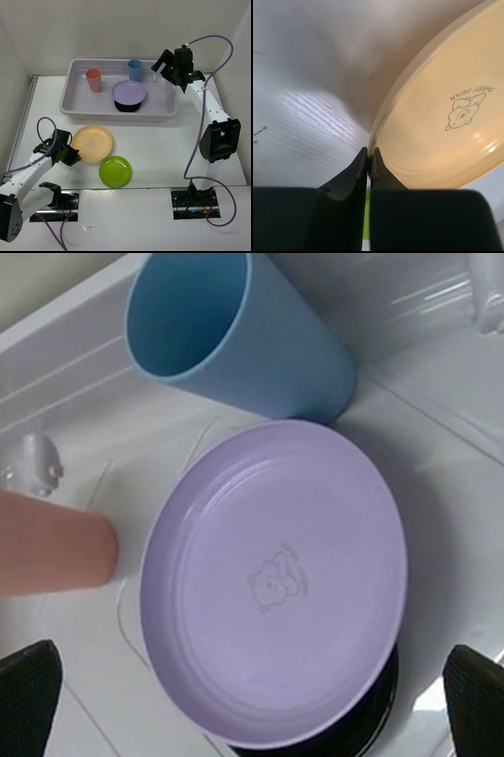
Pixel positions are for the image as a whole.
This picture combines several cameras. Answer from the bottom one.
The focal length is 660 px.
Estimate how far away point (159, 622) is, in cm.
45.7
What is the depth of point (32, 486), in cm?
58.8
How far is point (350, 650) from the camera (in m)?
0.39
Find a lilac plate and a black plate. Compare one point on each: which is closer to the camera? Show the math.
Lilac plate: pixel (275, 578), depth: about 43.0 cm
Black plate: pixel (337, 737), depth: about 39.0 cm
Depths: 39.0 < 43.0
Answer: black plate
